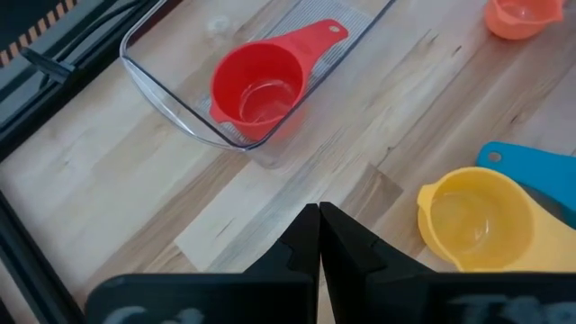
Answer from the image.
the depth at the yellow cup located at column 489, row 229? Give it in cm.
Approx. 24.8 cm.
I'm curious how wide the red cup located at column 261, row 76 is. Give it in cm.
Approx. 7.3 cm.
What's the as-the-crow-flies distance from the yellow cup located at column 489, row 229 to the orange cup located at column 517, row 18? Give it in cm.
Approx. 20.0 cm.
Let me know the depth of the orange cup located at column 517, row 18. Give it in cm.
Approx. 27.2 cm.
